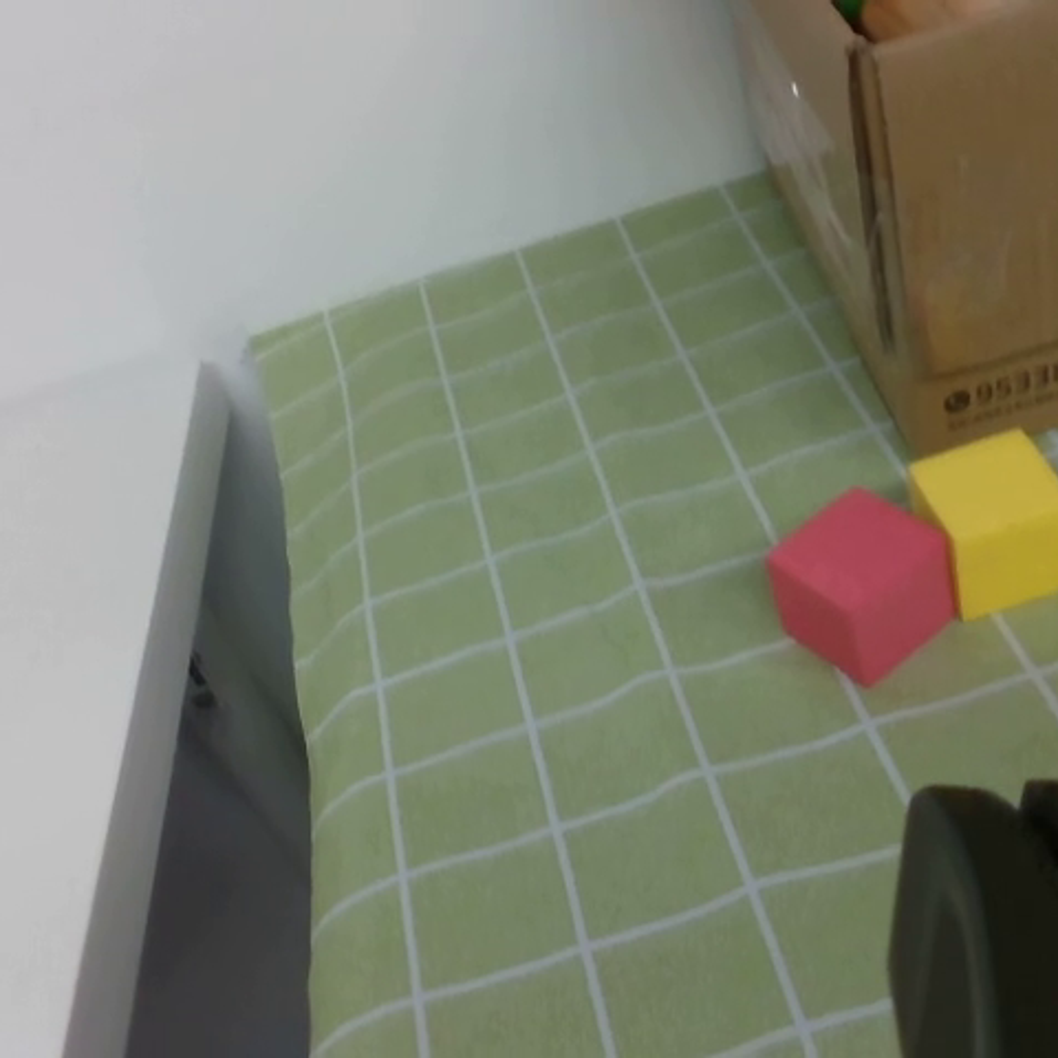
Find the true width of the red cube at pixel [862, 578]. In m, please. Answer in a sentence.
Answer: Width-wise, the red cube at pixel [862, 578] comes in at 0.056 m.
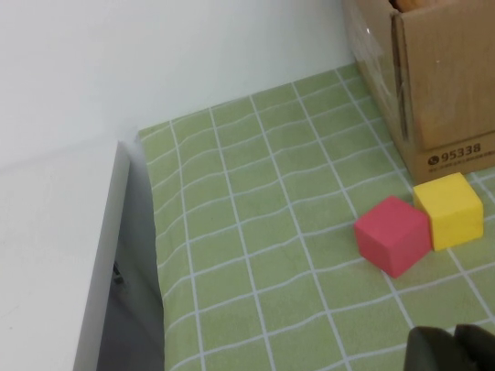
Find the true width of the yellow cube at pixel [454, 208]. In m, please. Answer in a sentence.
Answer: Width-wise, the yellow cube at pixel [454, 208] comes in at 0.038 m.
